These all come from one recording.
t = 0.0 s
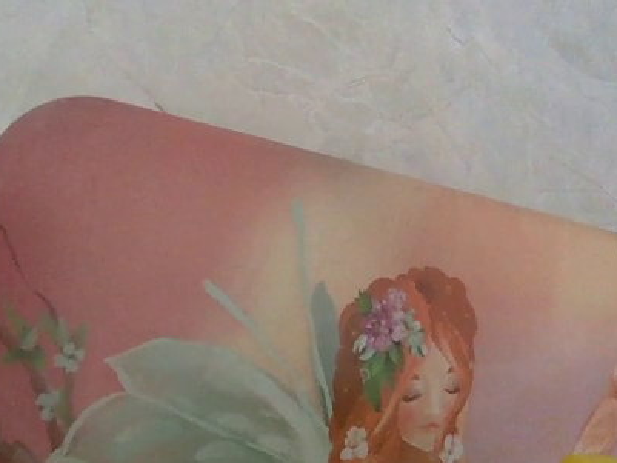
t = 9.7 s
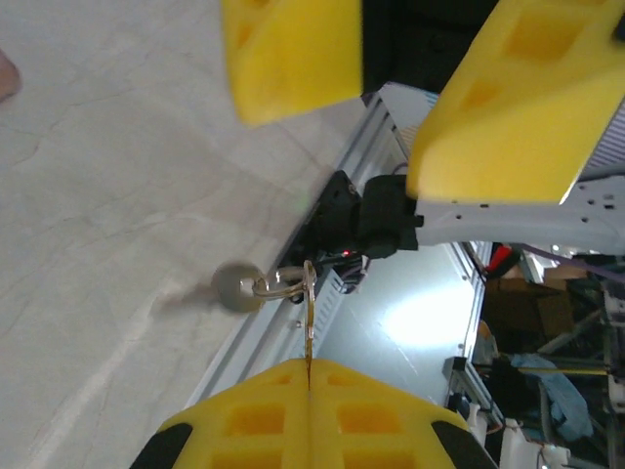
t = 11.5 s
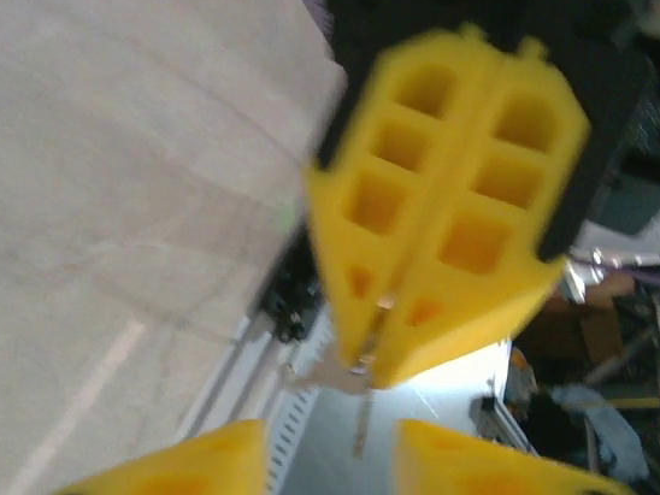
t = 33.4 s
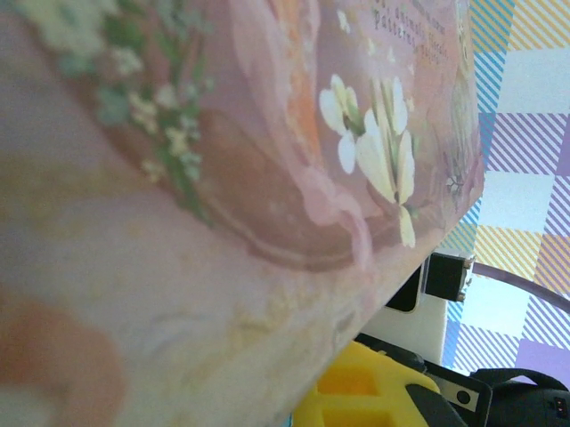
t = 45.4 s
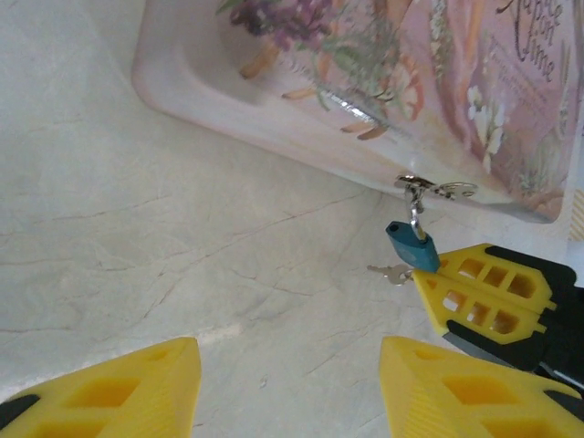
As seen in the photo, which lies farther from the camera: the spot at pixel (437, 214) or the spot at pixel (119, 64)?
The spot at pixel (437, 214) is more distant.
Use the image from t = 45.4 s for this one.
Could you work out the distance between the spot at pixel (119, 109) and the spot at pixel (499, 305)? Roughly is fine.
Around 7 inches.
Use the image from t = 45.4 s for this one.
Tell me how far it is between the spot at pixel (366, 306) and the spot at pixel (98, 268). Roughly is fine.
About 7 inches, straight-line.
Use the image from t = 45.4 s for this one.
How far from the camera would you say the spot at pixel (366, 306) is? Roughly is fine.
Somewhere near 10 inches.
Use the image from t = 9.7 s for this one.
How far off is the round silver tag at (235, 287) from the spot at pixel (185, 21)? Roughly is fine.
Approximately 11 inches.
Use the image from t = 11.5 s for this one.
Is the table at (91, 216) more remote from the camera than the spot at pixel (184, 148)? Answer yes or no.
no
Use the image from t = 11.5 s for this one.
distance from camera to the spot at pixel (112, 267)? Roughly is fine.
About 14 inches from the camera.
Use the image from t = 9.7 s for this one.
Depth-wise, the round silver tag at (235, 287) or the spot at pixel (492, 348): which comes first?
The round silver tag at (235, 287).
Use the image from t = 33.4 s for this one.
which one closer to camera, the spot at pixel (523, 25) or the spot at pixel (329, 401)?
That would be the spot at pixel (329, 401).
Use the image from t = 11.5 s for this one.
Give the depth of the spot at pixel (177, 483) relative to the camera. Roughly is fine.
It's roughly 3 inches from the lens.
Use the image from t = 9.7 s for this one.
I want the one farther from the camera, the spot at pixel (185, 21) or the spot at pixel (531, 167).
The spot at pixel (185, 21) is farther.
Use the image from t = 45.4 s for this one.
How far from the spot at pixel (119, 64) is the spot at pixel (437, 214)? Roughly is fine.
Approximately 10 inches.
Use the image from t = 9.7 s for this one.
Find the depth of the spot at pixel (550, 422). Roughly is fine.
Close to 72 inches.
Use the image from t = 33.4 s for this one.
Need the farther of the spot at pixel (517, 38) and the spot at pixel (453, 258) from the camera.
I'd go with the spot at pixel (517, 38).
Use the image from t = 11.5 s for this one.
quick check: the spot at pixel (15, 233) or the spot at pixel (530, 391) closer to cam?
The spot at pixel (15, 233), I think.
